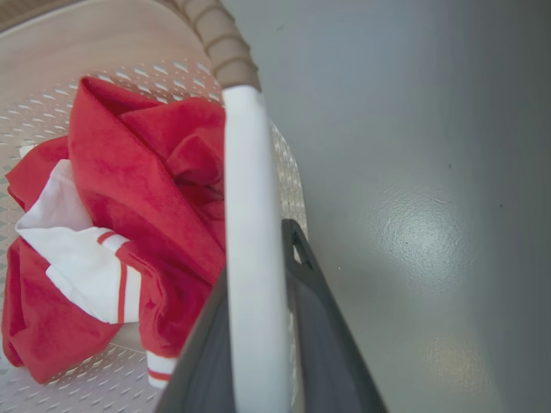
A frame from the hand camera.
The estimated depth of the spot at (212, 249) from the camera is 5.6 in.
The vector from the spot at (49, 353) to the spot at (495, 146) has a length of 13.0 in.
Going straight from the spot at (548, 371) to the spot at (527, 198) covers 4.0 in.
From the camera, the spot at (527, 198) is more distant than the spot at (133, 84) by 0.9 in.
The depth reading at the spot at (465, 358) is 6.9 in.
